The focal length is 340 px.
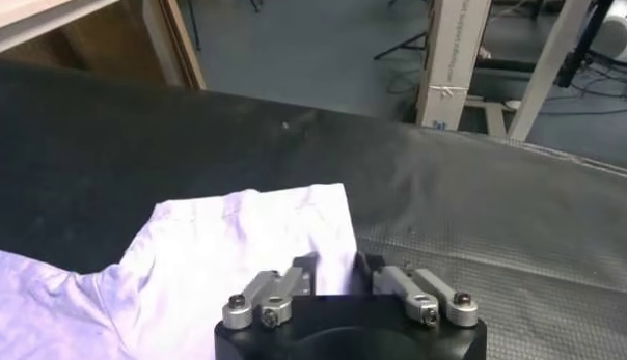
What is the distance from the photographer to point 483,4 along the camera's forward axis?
827mm

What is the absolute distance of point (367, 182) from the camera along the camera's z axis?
0.919ft

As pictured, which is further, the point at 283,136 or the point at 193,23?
the point at 193,23

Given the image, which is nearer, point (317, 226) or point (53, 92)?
point (317, 226)

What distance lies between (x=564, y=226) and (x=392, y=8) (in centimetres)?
292.3

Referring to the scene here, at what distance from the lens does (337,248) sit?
248 millimetres

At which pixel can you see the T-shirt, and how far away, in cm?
[226,245], 25.8 cm

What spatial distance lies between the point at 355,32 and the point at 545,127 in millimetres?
1425

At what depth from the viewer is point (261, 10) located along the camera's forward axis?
286.9 centimetres

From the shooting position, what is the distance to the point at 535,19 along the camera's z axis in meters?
2.49

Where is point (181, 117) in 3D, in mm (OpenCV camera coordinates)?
(-138, -65, 358)

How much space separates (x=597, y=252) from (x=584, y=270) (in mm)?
20

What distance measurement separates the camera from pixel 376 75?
2.01 meters

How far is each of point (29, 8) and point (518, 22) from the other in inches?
112.60

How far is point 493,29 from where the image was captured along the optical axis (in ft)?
7.87

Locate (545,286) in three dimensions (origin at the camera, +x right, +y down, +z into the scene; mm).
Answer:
(145, 67, 208)

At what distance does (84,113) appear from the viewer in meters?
0.37

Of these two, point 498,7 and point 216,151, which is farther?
point 498,7
